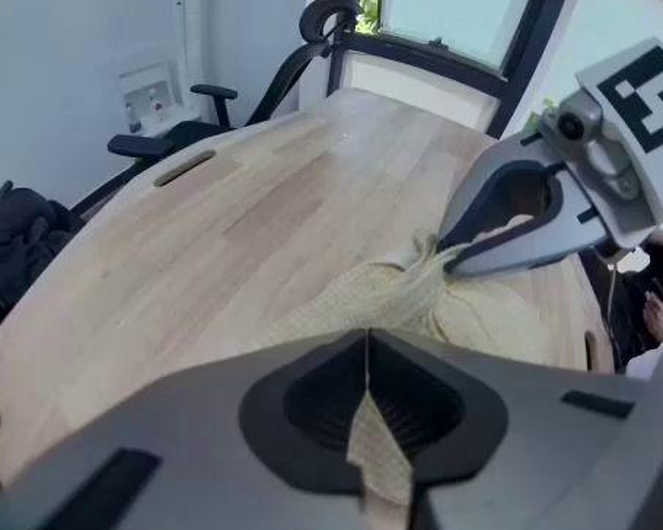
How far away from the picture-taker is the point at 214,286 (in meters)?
0.213

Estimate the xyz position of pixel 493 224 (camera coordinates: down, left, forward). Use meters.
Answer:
(-0.028, -0.130, 0.146)

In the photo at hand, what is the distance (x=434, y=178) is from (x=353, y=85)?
107.2cm

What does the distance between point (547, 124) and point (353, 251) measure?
213 millimetres

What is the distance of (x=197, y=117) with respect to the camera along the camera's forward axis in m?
1.052

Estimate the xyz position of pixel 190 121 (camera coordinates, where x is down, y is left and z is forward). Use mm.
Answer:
(-718, 785, 929)

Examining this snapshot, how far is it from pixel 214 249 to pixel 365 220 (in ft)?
0.598

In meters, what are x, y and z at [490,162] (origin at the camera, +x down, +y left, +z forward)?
(-0.069, -0.110, 0.117)

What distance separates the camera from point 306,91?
88.5cm

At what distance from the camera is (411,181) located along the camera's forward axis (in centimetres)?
33.4

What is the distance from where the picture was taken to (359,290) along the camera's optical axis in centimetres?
20.7

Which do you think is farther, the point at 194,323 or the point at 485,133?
the point at 485,133

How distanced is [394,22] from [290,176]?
138.5 cm

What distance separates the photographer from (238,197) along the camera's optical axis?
0.927ft

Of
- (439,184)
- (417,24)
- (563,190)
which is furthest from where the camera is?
(417,24)

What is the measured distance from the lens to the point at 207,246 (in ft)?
0.779

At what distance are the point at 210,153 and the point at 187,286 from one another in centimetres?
26.0

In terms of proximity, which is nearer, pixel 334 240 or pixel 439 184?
pixel 334 240

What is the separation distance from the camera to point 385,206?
0.964ft

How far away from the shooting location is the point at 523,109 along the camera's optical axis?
579 mm

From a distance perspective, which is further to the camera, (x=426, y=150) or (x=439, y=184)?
(x=426, y=150)

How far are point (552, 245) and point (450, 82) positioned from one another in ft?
3.661

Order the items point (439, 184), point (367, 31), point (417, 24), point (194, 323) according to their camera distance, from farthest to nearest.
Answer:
point (367, 31)
point (417, 24)
point (439, 184)
point (194, 323)
